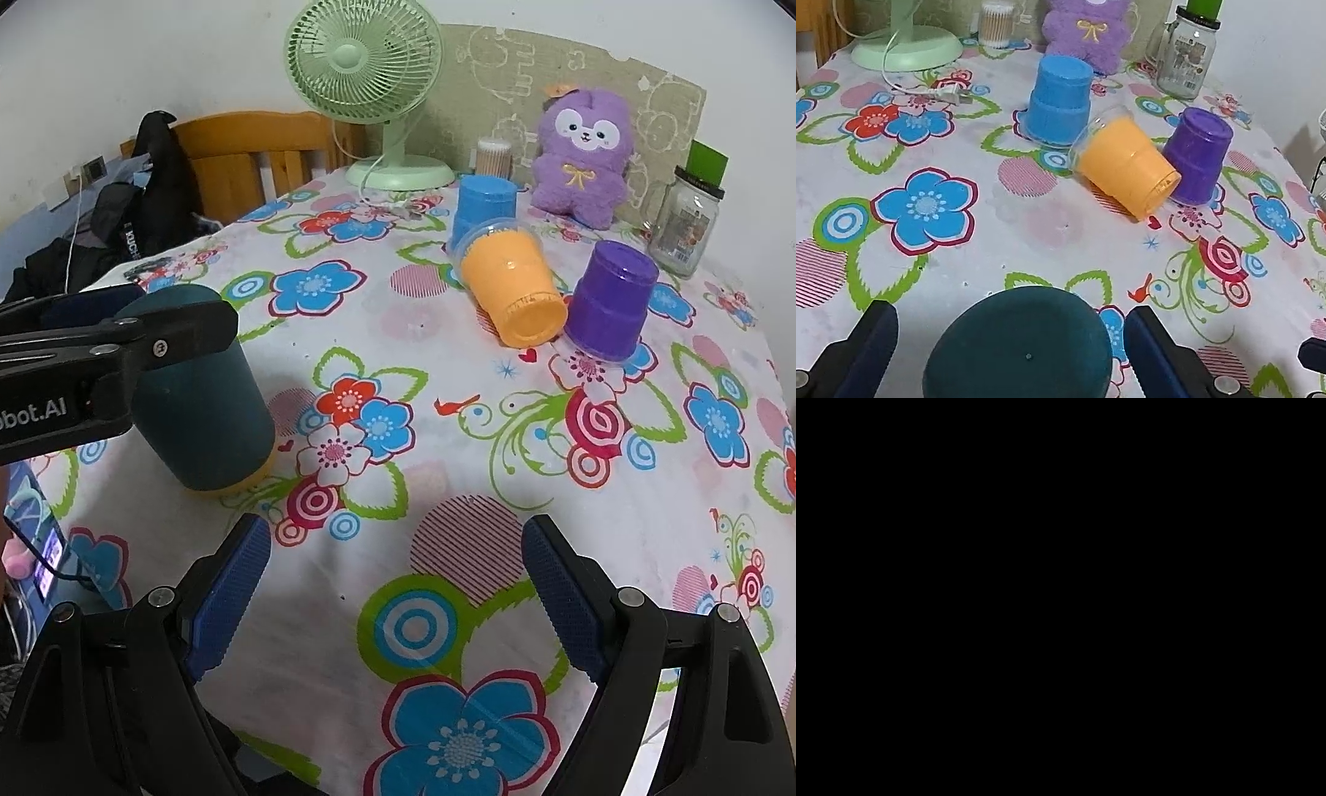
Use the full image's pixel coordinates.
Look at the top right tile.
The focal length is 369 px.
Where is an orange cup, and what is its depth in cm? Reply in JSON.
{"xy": [1127, 165], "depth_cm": 28.2}
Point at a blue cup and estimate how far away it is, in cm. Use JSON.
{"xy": [1059, 100], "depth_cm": 33.3}
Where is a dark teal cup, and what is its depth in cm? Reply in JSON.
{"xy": [1018, 381], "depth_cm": 9.5}
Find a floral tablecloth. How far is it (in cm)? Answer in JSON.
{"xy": [945, 270], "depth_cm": 24.9}
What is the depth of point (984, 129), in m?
0.38
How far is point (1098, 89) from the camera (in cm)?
49.5
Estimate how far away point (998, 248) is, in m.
0.27
